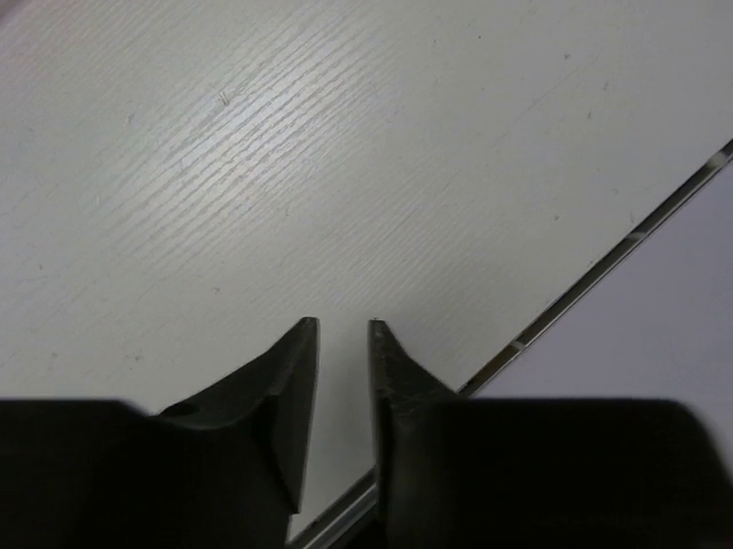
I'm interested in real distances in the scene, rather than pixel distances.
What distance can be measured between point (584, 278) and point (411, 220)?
0.108 metres

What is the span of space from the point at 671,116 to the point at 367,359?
0.738 feet

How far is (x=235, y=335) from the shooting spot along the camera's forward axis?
24.2 cm

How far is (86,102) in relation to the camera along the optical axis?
22.4 centimetres

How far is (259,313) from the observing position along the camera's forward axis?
0.242 metres

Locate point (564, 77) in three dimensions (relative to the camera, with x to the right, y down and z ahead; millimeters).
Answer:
(115, -113, 248)

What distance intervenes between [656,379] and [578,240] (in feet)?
0.322

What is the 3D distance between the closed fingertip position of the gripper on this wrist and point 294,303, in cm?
9.8

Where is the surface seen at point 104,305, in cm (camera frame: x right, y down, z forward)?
(-13.2, 1.4, 23.3)

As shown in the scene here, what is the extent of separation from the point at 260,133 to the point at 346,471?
19.2 centimetres

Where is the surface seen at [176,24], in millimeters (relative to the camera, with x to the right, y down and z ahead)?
(-92, -129, 225)

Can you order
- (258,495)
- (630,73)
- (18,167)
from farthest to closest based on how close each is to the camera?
(630,73)
(18,167)
(258,495)

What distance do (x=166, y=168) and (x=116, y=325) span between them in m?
0.086

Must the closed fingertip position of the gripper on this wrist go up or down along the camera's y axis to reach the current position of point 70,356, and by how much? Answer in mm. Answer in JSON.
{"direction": "down", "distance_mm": 24}

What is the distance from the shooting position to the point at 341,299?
24.6 centimetres

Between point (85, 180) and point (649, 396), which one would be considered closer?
point (85, 180)

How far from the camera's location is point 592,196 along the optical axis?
0.256 m

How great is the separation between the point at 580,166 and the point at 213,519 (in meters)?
0.257

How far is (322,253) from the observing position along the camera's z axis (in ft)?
0.796

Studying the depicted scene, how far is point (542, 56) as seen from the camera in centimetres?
24.6

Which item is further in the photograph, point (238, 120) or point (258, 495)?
point (238, 120)

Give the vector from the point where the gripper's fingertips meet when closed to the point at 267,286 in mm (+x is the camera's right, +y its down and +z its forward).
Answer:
(-43, -13, 92)

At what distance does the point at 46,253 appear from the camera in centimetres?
22.8

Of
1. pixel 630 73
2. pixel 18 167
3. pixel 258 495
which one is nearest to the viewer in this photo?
pixel 258 495

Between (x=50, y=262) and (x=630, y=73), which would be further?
(x=630, y=73)

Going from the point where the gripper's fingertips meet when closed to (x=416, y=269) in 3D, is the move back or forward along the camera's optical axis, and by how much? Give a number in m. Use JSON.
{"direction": "forward", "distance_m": 0.099}

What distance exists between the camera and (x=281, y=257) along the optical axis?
0.241 metres
